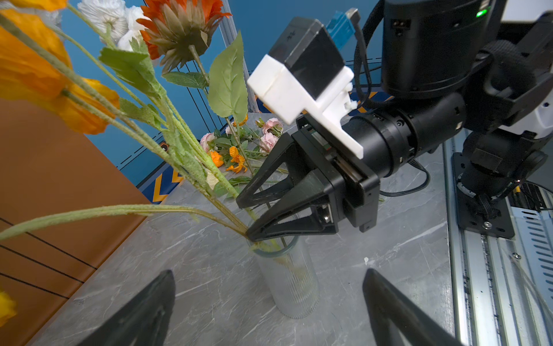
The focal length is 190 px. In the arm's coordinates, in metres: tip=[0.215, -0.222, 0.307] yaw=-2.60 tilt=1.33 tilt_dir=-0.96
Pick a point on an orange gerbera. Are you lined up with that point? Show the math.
Orange gerbera: pixel (183, 24)
Where the gripper would land if lowered vertically: below the picture
Error right in the picture ~ -0.069 m
Error up in the picture ~ 0.215 m
Picture right, in the arm's axes = (cos(yaw), sin(yaw)) = (cos(-2.60), sin(-2.60)) = (-0.857, -0.516)
Picture up, in the arm's axes = (-sin(yaw), cos(yaw)) = (0.516, -0.857)
Move = error right * picture right + error up * picture up = -0.069 * (-0.857, -0.516) + 0.215 * (0.516, -0.857) = (0.170, -0.149) m
Target = tip + move = (0.215, -0.222) + (0.170, -0.149) = (0.385, -0.371) m
Length of the move = sqrt(0.170**2 + (-0.149)**2) = 0.226 m
Lined up (within 0.02 m)? 0.226 >= 0.02, so no
